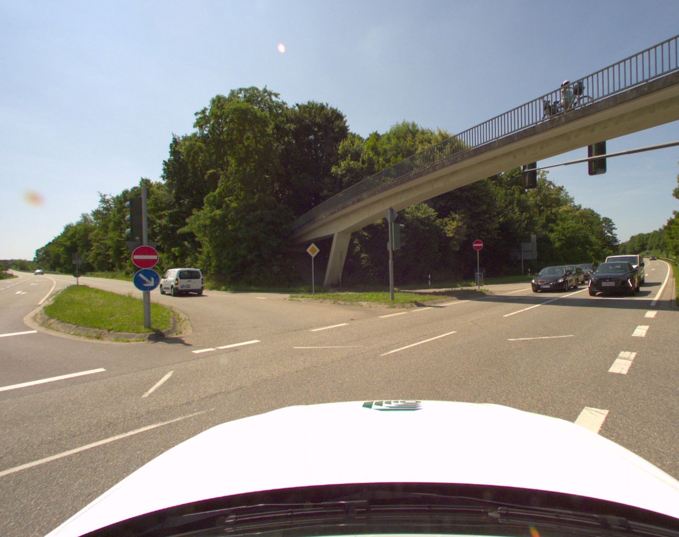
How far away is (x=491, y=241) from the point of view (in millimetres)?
35059

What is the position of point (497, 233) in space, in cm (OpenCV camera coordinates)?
(1944, -427, 4166)

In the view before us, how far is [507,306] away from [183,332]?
1069cm

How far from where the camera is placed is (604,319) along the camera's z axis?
8.68 m

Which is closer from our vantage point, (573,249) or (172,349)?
(172,349)

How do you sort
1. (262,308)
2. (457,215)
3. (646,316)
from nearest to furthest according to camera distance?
(646,316) → (262,308) → (457,215)

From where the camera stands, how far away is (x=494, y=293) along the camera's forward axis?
63.4ft

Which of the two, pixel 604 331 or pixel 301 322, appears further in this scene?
pixel 301 322

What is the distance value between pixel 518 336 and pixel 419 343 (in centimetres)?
214

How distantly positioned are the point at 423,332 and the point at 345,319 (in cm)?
359

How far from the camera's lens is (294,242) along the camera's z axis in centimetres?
3650

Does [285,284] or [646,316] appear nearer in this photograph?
[646,316]

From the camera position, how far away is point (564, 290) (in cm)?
1813

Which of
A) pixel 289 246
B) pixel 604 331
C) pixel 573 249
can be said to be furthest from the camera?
pixel 573 249

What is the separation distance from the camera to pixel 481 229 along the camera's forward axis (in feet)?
114

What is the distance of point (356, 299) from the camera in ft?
54.4

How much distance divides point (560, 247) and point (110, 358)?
62.8 metres

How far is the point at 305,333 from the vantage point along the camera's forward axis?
9430 mm

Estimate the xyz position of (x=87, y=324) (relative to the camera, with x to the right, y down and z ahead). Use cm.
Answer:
(-707, 158, 1135)

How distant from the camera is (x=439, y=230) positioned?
3266 cm

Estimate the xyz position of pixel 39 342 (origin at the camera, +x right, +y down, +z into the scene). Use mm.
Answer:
(-7168, 1772, 9823)

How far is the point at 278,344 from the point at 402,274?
78.3ft

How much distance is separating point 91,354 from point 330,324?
5384 mm
